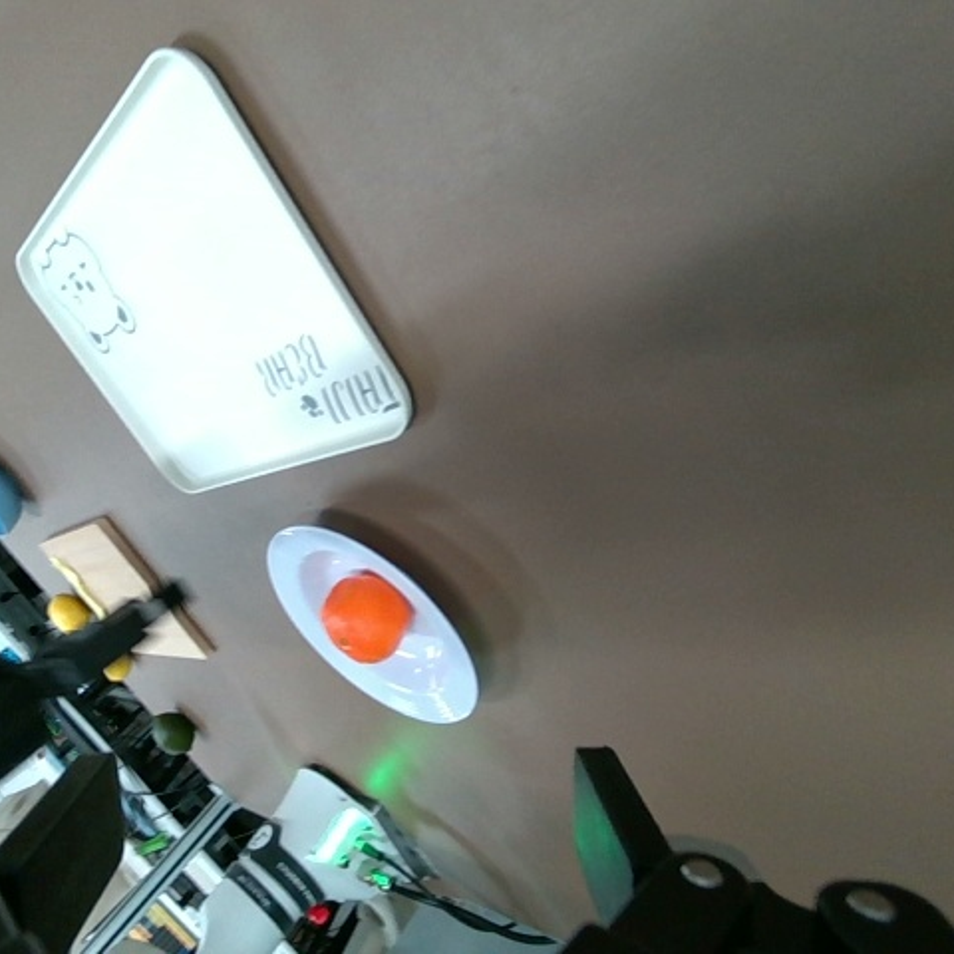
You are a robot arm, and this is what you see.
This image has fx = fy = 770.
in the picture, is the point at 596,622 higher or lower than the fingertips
higher
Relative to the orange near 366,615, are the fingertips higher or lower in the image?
lower
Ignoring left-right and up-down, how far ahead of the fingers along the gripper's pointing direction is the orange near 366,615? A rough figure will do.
434 mm
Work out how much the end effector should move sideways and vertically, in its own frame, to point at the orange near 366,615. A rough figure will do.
left 11 mm and down 97 mm
